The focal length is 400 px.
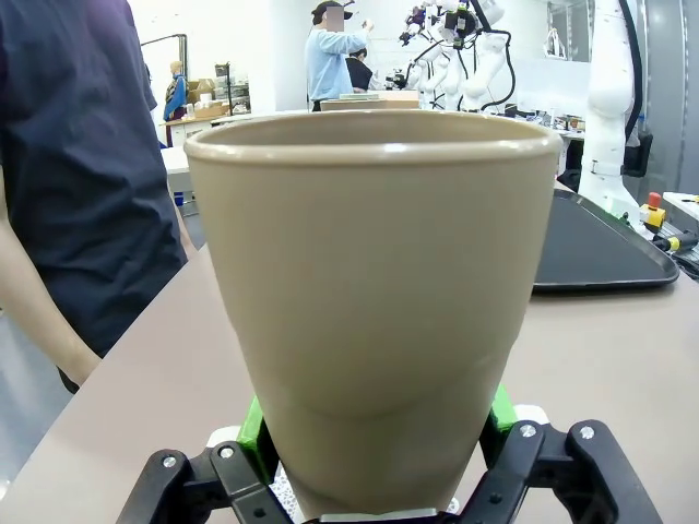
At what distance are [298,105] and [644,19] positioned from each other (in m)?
3.84

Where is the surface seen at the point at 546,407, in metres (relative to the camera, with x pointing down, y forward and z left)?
(0.089, 0.218, -0.124)

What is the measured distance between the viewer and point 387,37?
4.89 m

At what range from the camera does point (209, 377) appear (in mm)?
257

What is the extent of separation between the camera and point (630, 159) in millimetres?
2534

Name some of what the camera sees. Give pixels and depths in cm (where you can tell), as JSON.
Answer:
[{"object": "cup", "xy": [377, 307], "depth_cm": 6.3}, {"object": "coaster", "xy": [286, 492]}]

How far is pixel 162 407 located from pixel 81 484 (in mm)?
78

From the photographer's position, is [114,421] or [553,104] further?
[553,104]

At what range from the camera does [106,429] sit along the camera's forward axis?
0.20m

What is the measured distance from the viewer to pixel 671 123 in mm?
2685

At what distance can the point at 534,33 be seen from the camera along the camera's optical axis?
186.46 inches

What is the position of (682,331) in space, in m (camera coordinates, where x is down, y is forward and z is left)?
(0.059, 0.266, -0.304)

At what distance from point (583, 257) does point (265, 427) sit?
41.5cm

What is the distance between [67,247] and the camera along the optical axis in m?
0.42

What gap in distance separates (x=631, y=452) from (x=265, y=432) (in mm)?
212

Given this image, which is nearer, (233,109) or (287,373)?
(287,373)

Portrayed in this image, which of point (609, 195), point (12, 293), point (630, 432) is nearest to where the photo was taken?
point (630, 432)

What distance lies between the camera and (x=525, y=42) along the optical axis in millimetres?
4790
